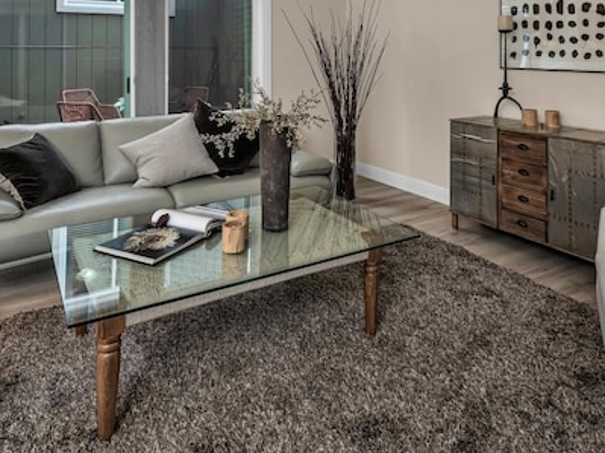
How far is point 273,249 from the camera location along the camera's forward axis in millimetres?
2391

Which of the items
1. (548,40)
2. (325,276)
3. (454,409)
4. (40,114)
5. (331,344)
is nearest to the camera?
(454,409)

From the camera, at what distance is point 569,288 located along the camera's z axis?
308 centimetres

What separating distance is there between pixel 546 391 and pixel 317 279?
1405 mm

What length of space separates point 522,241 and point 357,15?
318 cm

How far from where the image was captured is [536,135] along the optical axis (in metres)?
3.44

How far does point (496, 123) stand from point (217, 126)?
6.59ft

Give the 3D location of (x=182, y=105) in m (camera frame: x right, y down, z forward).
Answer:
(-1.13, -1.15, 5.25)

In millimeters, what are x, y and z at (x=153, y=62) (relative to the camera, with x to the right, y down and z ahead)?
(-1324, -1468, 4964)

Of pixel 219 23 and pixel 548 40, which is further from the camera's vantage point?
pixel 219 23

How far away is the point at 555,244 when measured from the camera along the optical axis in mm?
3391

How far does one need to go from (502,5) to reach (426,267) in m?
2.24

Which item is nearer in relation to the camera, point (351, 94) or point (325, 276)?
point (325, 276)

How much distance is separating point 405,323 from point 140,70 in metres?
3.49

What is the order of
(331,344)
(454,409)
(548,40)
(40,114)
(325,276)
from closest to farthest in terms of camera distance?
1. (454,409)
2. (331,344)
3. (325,276)
4. (548,40)
5. (40,114)

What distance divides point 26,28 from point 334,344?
3803 millimetres

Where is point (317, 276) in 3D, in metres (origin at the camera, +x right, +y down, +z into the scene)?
(0.09, 0.28, 3.22)

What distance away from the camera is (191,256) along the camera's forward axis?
90.3 inches

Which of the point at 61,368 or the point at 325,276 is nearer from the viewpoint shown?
the point at 61,368

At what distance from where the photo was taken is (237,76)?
555cm

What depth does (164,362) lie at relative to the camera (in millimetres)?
2324

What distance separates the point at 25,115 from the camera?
15.2ft

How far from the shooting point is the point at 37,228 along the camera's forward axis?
117 inches
